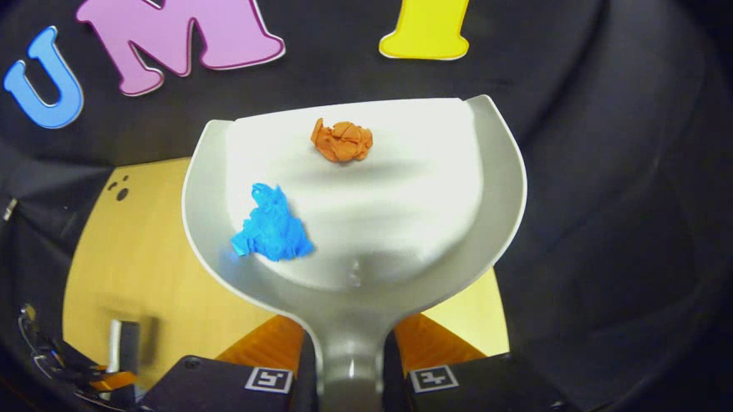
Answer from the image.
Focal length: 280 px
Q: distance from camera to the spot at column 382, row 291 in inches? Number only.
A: 5.6
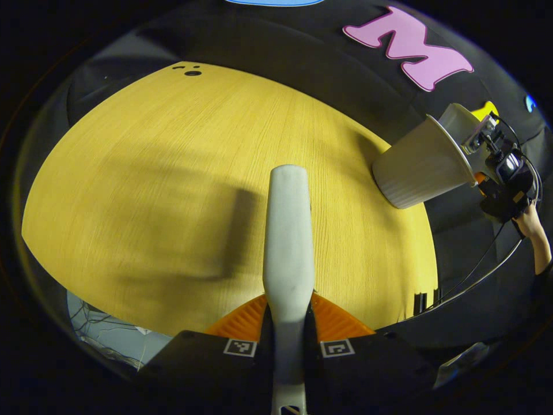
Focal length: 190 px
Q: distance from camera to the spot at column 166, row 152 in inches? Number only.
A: 9.1
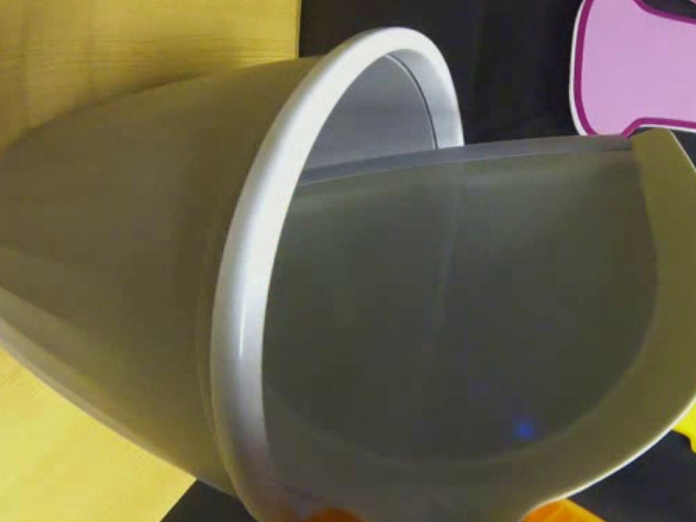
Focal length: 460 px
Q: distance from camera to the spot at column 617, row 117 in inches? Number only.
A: 10.2
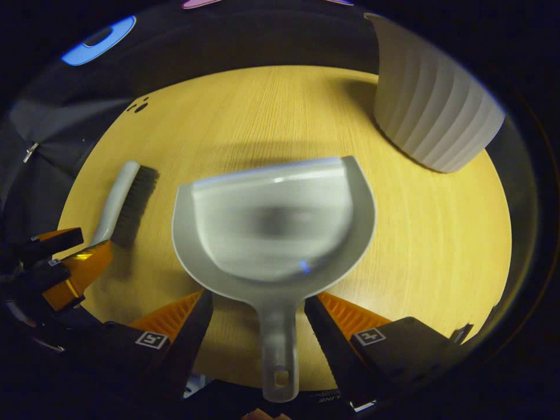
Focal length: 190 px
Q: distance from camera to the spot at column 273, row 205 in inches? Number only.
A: 7.1
